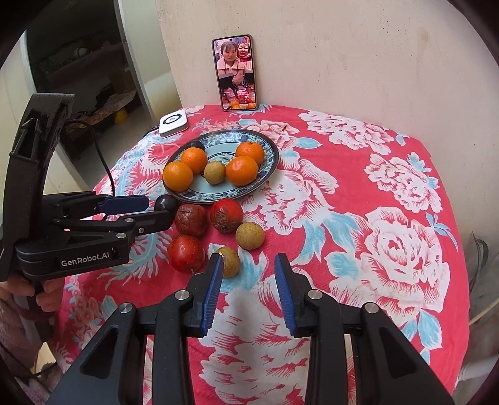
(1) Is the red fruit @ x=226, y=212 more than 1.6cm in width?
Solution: Yes.
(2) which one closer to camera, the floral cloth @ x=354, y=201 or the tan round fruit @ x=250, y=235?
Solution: tan round fruit
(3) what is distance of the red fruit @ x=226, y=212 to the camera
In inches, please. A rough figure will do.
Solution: 6
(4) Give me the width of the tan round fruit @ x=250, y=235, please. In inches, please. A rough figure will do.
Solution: 1
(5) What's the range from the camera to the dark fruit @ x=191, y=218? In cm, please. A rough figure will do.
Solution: 16
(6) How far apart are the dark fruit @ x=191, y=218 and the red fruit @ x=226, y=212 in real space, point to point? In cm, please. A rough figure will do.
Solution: 3
